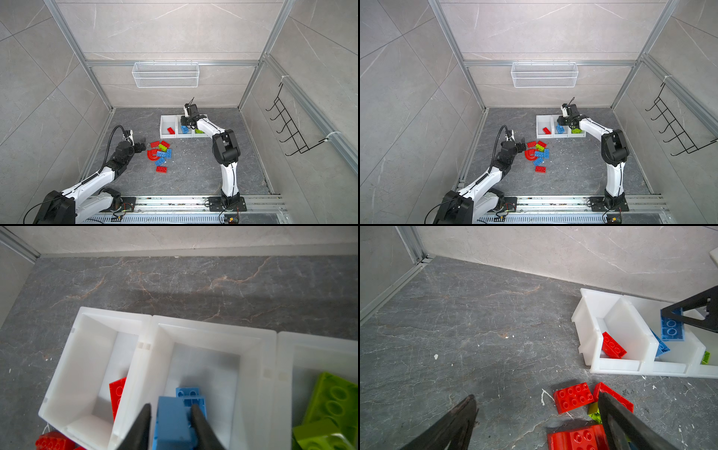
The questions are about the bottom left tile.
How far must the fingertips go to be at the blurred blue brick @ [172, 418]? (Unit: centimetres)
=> 2
